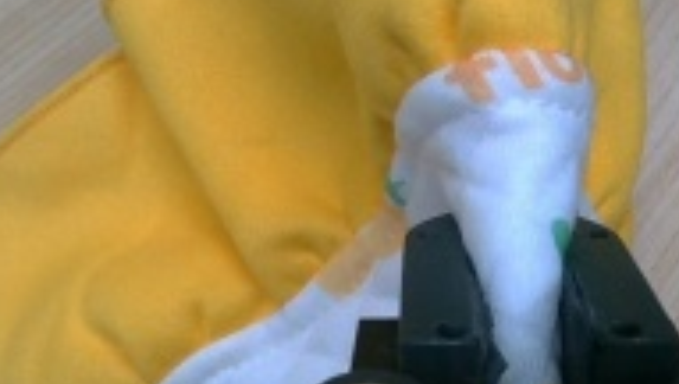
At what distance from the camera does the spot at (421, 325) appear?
7.6 centimeters
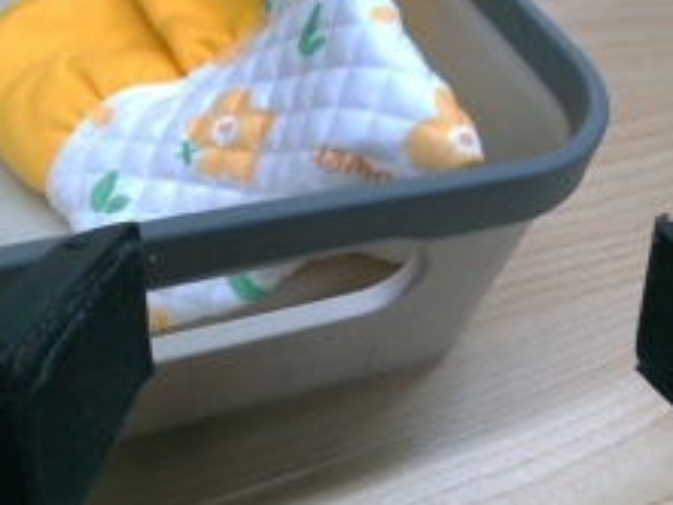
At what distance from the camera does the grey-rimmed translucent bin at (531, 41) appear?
17.1 centimeters
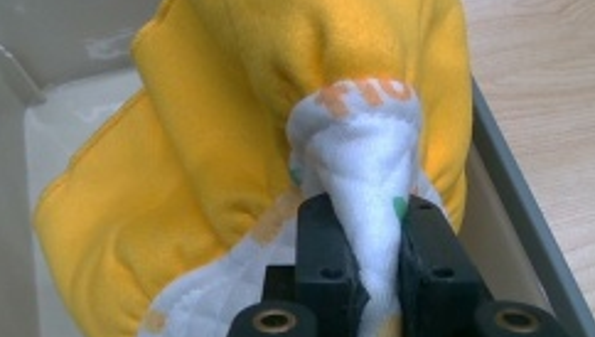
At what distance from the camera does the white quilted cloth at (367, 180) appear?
8.8 centimeters
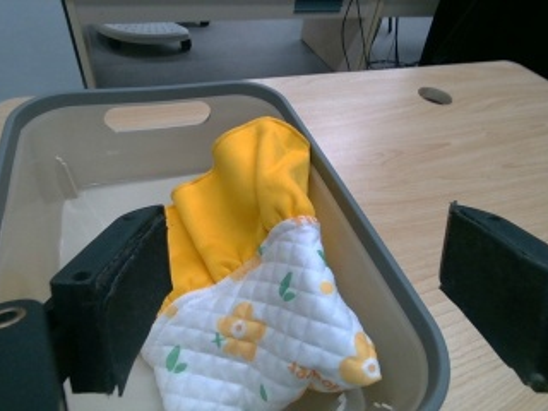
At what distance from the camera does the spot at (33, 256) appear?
22.2 centimeters
